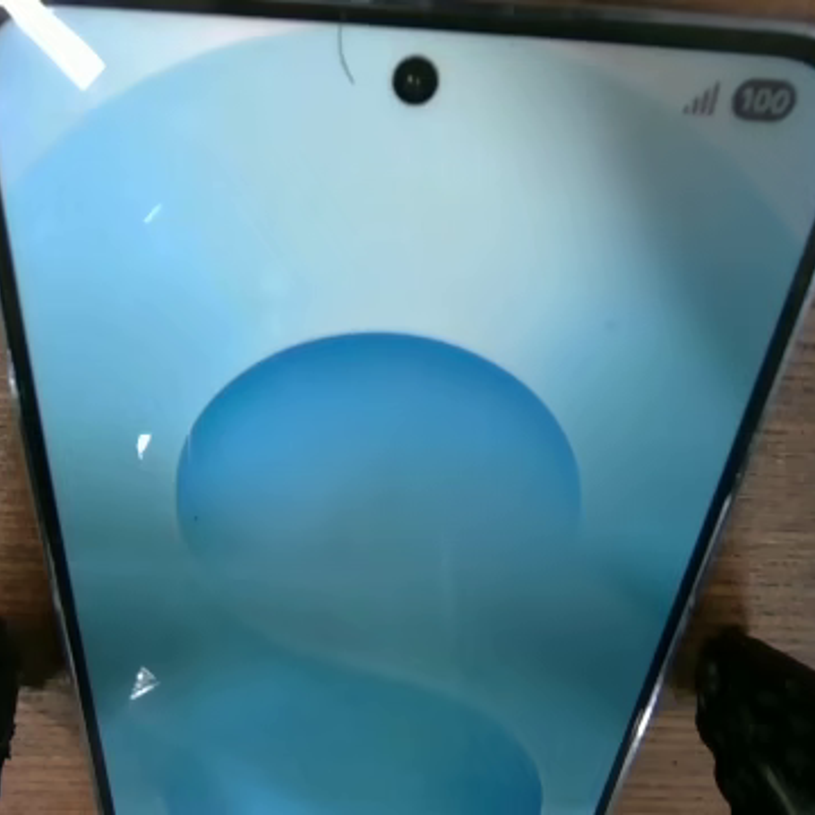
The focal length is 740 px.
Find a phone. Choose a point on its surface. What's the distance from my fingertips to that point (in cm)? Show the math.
Where the fingertips would meet: pixel (363, 670), depth ≈ 9.5 cm
Phone: pixel (410, 245), depth ≈ 6.4 cm
Ahead = object depth − fingertip depth = 6.4 − 9.5 = -3.1 cm
Right of the fingertips ≈ 0.4 cm
Down from the fingertips ≈ -4.8 cm
Total distance = √(ahead² + right² + down²) = √((-3.1)² + 0.4² + (-4.8)²) = 5.7 cm
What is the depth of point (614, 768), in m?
0.10
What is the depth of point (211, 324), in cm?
6.7
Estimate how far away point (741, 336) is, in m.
0.07
